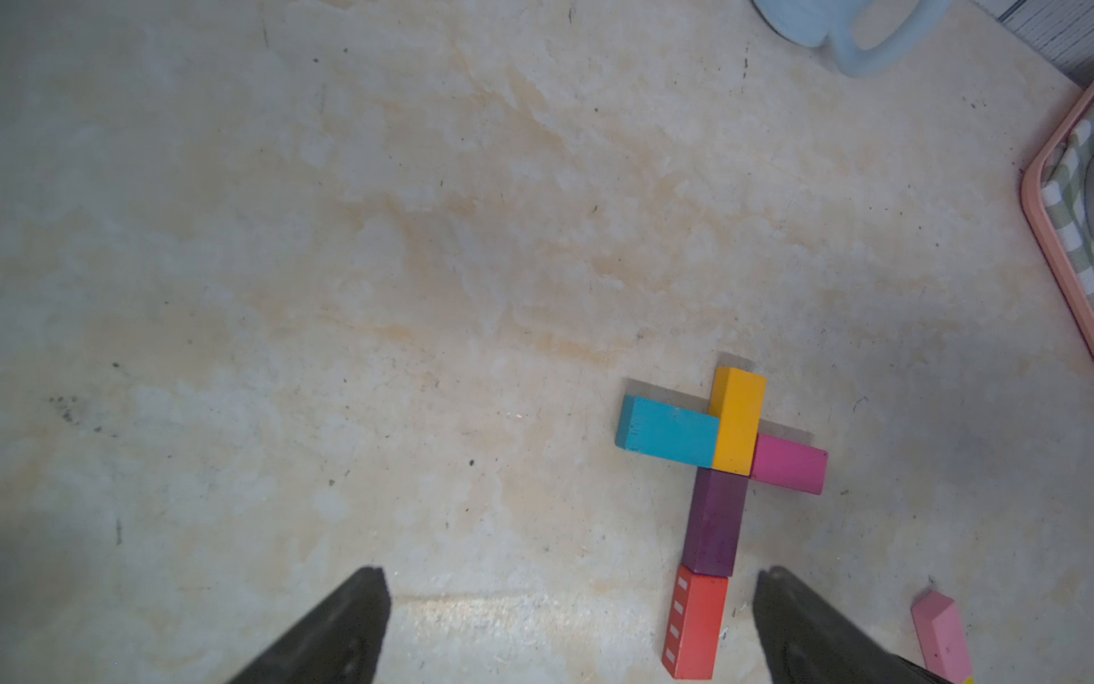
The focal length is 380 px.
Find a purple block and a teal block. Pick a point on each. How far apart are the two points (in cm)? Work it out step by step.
Purple block: pixel (719, 492), depth ~ 23.4 cm
Teal block: pixel (662, 431), depth ~ 22.2 cm
Difference in the image plane ~ 5.3 cm
Depth difference = 23.4 - 22.2 = 1.2 cm
Total distance = sqrt(difference in the image plane**2 + depth difference**2) = sqrt(5.3**2 + 1.2**2) = 5.4 cm
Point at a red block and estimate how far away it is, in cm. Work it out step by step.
Location: (697, 609)
Opposite edges: (668, 620), (720, 628)
Span in pixels = sqrt((720 - 668)**2 + (628 - 620)**2) = 53 px
Physical span ~ 3.1 cm
Depth = focal length * physical span / span in pixels = 380 * 3.1 / 53 = 22.2 cm
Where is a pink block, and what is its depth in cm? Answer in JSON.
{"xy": [788, 464], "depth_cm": 24.7}
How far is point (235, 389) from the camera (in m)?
0.176
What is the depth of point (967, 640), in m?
0.315
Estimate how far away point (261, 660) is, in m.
0.064
